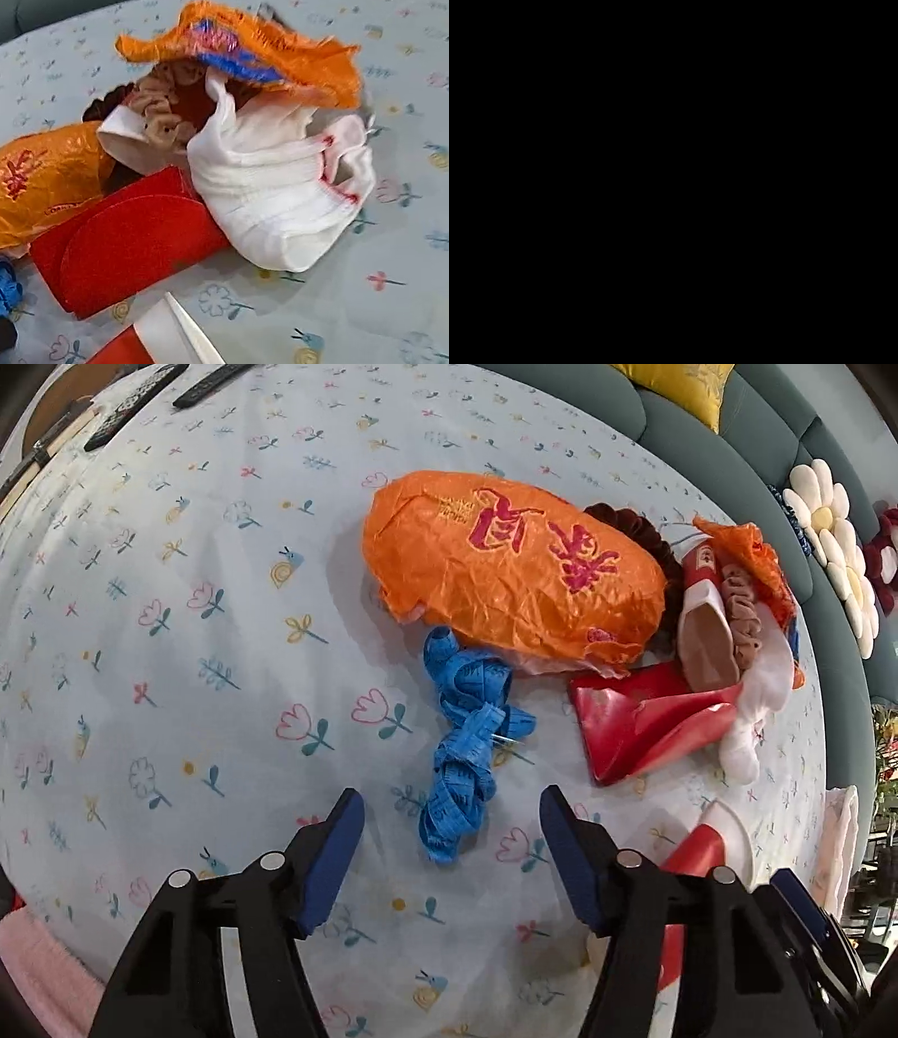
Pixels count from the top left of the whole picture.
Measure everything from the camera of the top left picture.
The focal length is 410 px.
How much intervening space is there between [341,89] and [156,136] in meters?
0.093

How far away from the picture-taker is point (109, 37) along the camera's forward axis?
15.93 inches

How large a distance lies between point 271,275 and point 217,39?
0.122 m

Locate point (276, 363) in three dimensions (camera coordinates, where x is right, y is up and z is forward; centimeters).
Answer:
(2.3, -7.8, 16.5)

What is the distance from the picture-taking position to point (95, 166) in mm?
228

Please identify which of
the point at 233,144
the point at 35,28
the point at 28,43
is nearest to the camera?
the point at 233,144

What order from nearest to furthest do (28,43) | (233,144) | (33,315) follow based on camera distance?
(233,144) → (33,315) → (28,43)

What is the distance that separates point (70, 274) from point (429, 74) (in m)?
0.262

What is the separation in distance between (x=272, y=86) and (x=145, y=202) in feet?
0.259

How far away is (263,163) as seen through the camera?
7.41 inches

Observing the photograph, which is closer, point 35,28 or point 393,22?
point 393,22

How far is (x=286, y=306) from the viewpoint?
0.594 ft

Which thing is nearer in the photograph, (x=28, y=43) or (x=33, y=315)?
(x=33, y=315)

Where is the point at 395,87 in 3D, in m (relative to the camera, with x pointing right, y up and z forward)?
(0.113, 0.069, 0.257)

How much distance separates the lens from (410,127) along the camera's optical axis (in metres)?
0.233

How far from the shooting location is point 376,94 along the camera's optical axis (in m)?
0.256

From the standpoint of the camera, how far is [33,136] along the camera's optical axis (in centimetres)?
25.6

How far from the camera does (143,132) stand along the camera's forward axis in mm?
205

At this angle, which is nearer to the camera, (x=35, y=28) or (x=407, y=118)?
(x=407, y=118)

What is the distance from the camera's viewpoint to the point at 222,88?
18.7 cm

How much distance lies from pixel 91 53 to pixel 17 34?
2.223ft

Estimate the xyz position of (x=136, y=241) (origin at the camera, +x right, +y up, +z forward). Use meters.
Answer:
(-0.042, -0.028, 0.193)

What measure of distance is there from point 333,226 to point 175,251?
3.04 inches
